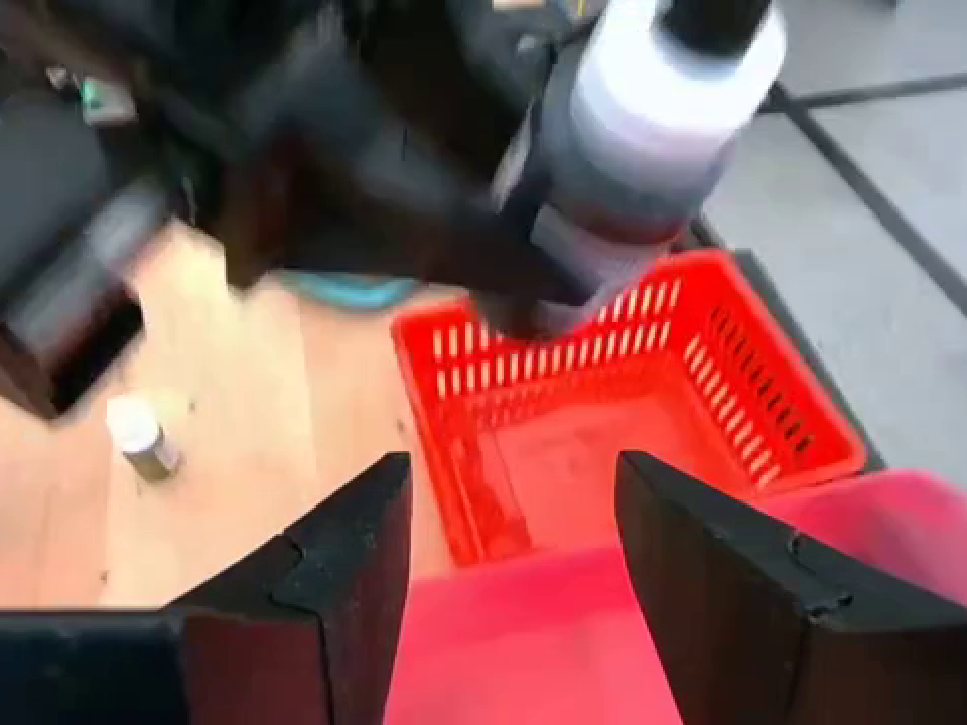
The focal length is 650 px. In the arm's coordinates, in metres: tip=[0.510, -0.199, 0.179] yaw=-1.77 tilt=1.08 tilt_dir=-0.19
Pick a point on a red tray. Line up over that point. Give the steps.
Red tray: pixel (627, 405)
Where the gripper would land: (488, 716)
Error right in the image ≈ 0.071 m
Error up in the image ≈ 0.131 m
Image right, in the arm's axes = (cos(yaw), sin(yaw)) = (cos(-1.77), sin(-1.77)) = (-0.198, -0.980)
Image up, in the arm's axes = (-sin(yaw), cos(yaw)) = (0.980, -0.198)
Move = error right × image right + error up × image up = 0.071 × (-0.198, -0.980) + 0.131 × (0.980, -0.198) = (0.114, -0.096) m
New position = tip + move = (0.510, -0.199) + (0.114, -0.096) = (0.624, -0.295) m
Distance to move = √(0.114² + (-0.096)²) = 0.149 m
Lined up before the move (within 0.02 m)? 0.149 ≥ 0.02, so no
